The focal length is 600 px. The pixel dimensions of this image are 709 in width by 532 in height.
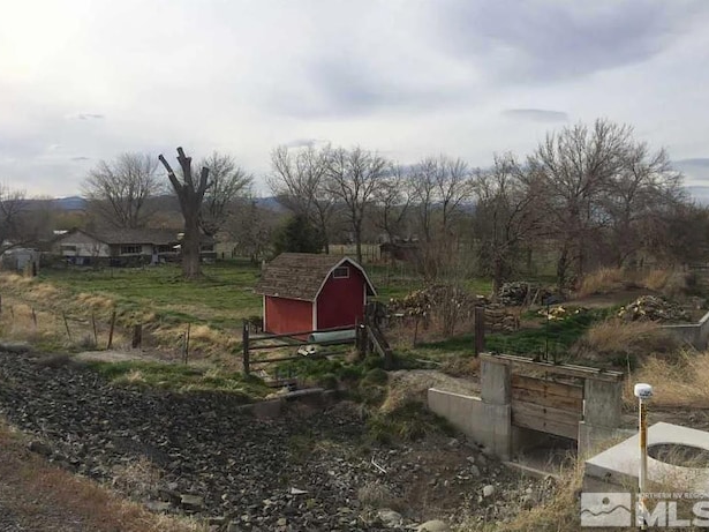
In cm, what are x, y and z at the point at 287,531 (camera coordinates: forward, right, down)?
(759, -84, 333)

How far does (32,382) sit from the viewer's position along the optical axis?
12.6 m

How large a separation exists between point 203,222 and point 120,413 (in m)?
58.0

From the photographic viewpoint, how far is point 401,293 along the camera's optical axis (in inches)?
1167

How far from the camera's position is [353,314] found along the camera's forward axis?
2105cm

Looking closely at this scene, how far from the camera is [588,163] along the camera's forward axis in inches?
1266

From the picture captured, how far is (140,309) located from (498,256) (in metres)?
15.4

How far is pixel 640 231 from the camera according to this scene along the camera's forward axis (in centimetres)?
3211

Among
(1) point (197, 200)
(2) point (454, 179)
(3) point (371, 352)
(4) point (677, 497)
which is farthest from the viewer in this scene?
(2) point (454, 179)

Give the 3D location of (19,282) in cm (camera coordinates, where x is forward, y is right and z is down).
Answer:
(3738, -2076, 100)

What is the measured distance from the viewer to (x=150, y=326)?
22.1m

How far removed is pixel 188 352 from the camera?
17845mm

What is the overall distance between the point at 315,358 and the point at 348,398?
268 centimetres

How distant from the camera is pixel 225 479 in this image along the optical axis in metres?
9.28

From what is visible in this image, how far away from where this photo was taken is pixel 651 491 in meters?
5.45

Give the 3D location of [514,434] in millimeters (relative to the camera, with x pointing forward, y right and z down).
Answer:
(11540, 3054, 3208)

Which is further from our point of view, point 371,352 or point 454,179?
point 454,179

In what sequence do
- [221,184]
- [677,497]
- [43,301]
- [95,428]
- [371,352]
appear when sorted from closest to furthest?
[677,497] < [95,428] < [371,352] < [43,301] < [221,184]

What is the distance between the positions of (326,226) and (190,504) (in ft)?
151

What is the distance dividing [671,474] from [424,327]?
43.4 feet

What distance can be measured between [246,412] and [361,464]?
296 centimetres

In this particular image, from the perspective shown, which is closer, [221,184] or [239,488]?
[239,488]
